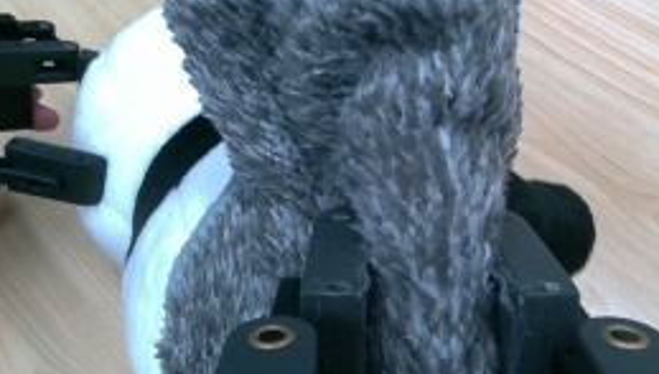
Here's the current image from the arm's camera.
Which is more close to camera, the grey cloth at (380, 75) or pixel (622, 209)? The grey cloth at (380, 75) is closer to the camera.
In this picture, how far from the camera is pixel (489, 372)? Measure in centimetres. It's roughly 7.6 cm from the lens.
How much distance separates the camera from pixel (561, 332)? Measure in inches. 2.8 in.
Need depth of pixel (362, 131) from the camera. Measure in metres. I'd estimate 0.086 m.
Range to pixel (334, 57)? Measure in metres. Approximately 0.091 m.
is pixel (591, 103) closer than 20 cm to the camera No
